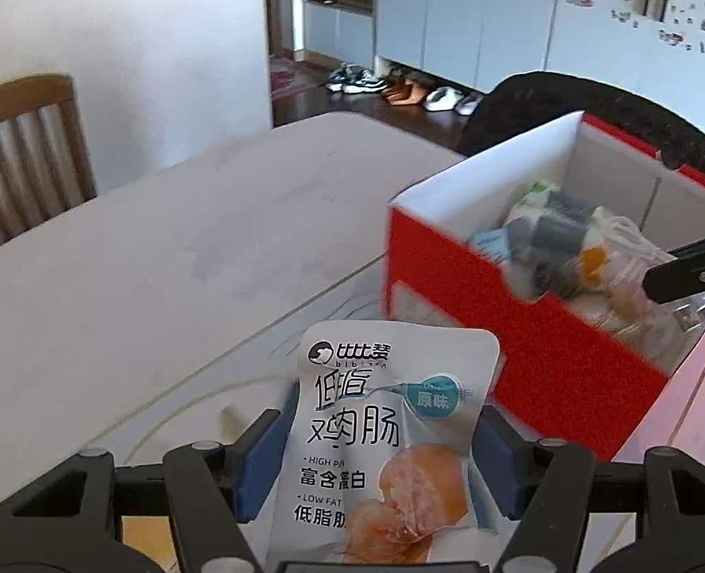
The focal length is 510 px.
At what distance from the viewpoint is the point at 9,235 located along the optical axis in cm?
100.7

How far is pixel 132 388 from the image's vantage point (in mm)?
355

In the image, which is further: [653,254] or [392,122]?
[392,122]

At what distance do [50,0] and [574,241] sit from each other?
1.09 meters

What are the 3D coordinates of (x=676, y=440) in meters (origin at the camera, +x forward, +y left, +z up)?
(0.314, -0.239, -0.114)

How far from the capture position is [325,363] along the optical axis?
0.536ft

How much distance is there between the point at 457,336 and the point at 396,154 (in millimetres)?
483

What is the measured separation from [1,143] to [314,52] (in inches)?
95.24

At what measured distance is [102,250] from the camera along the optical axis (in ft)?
1.55

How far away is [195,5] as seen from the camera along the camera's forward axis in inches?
42.48

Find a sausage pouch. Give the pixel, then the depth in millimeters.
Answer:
(385, 444), 142 millimeters

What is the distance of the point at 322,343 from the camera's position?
16.8 centimetres

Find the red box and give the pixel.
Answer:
(522, 334)

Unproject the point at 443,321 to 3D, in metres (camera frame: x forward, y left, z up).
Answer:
(0.351, -0.063, -0.024)

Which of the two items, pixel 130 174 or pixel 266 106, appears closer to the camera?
pixel 130 174

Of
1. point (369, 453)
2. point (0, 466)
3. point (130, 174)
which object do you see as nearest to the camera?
point (369, 453)

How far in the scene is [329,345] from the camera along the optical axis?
0.17 m

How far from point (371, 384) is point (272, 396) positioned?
21.4 centimetres

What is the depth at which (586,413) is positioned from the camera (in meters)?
0.28
